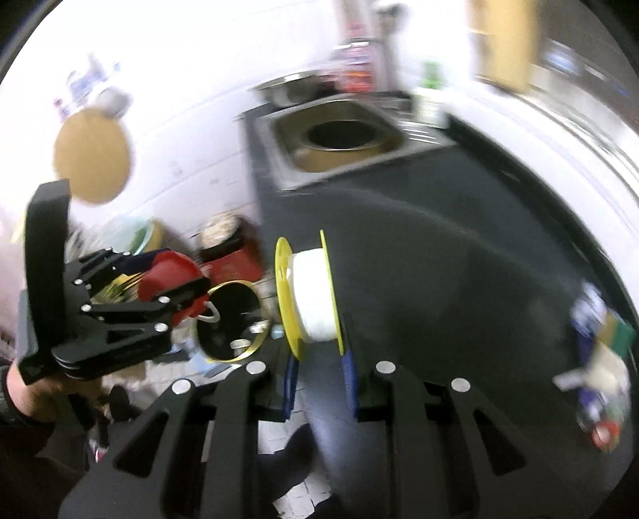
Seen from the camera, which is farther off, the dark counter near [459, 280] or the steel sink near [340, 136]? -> That would be the steel sink.
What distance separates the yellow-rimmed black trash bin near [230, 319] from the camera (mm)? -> About 800 millimeters from the camera.
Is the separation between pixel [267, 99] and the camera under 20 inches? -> no
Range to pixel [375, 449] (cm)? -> 19.8 centimeters or so.
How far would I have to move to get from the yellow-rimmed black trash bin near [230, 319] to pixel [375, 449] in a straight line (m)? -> My estimate is 0.709 meters.
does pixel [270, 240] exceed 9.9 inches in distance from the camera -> yes
